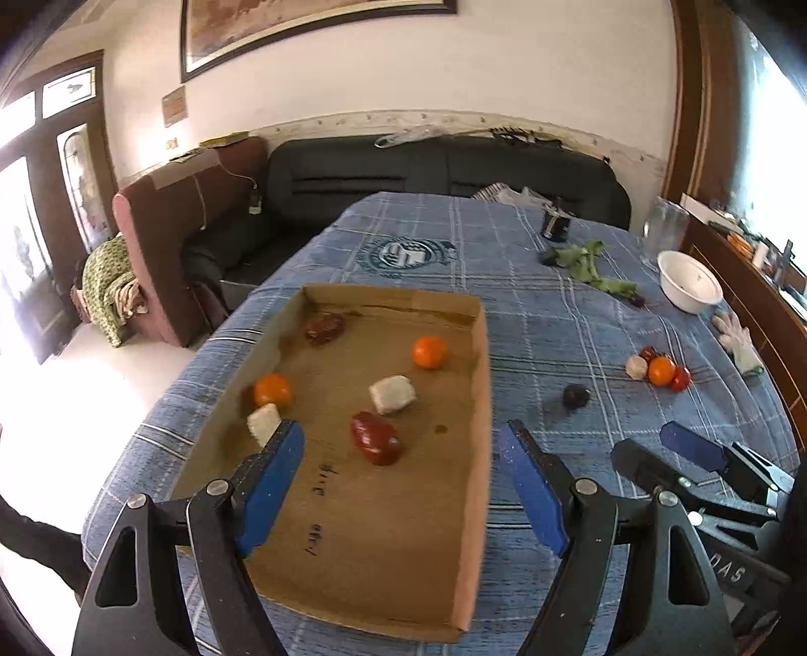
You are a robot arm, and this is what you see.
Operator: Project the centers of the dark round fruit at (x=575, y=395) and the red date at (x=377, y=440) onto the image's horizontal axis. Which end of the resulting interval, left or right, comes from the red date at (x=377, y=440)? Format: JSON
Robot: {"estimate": "left"}
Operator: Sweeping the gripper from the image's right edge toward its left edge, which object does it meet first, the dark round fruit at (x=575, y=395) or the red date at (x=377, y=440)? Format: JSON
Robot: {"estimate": "the dark round fruit"}
